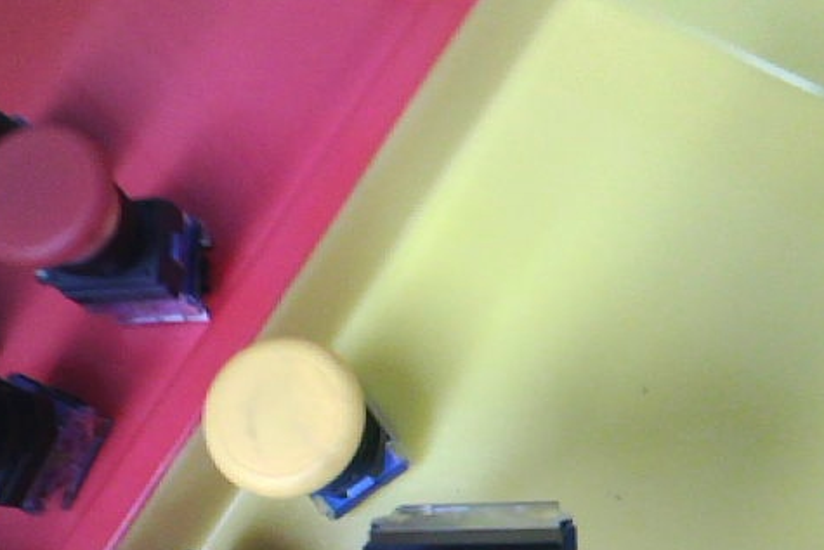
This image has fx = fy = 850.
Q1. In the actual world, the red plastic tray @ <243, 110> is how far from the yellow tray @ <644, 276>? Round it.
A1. Just about 15 centimeters.

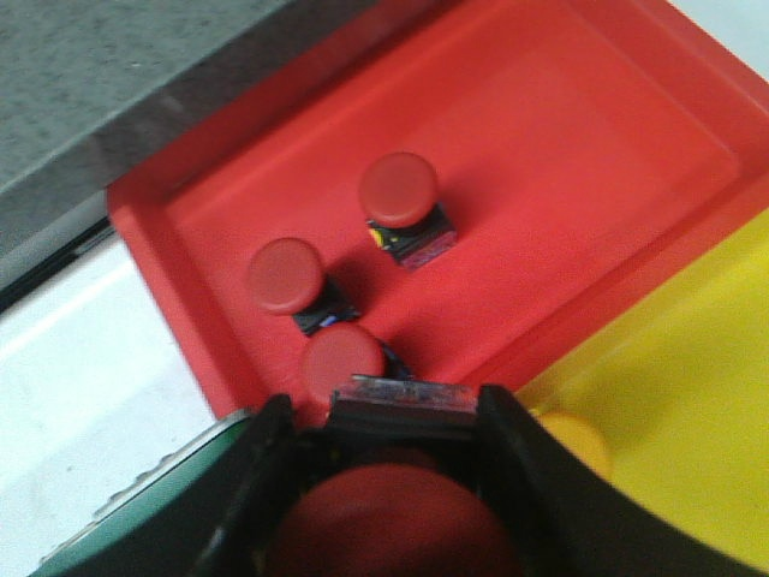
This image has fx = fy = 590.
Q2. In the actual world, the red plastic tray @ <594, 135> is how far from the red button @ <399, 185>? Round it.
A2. Just about 14 centimeters.

